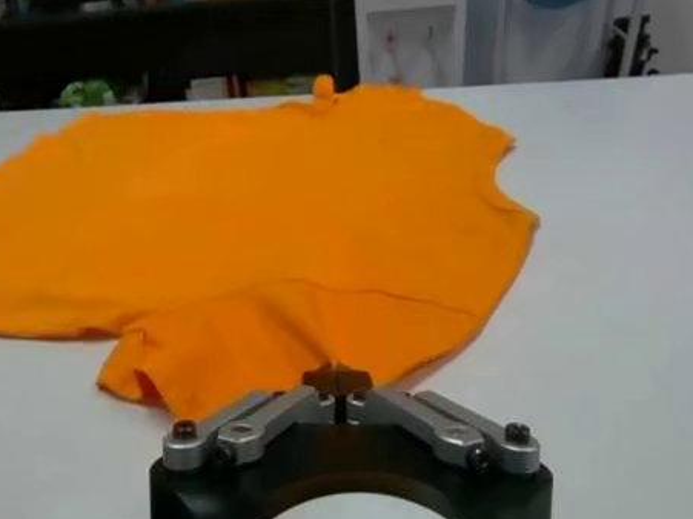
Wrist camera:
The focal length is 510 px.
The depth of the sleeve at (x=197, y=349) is 25 cm.
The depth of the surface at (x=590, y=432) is 21 cm.
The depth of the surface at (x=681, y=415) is 22 cm.
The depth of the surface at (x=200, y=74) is 189 cm.
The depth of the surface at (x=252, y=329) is 26 cm.
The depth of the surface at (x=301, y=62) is 181 cm.
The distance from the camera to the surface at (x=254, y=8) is 173 cm.
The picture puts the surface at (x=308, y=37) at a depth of 176 cm.
